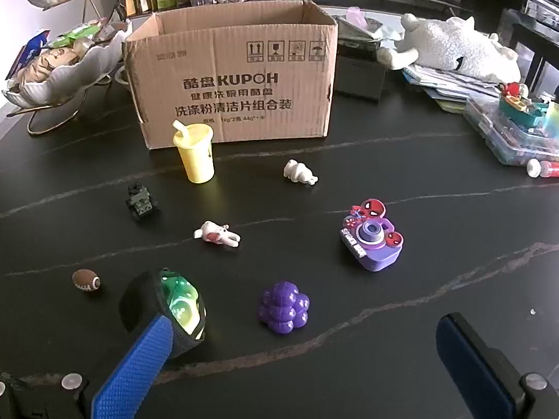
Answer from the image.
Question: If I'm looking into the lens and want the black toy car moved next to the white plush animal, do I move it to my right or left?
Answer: left

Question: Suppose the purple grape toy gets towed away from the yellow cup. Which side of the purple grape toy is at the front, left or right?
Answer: right

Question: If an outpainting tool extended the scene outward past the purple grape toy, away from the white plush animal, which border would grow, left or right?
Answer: left

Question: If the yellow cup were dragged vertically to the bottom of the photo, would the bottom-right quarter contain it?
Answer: no

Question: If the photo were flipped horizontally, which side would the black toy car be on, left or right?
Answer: right

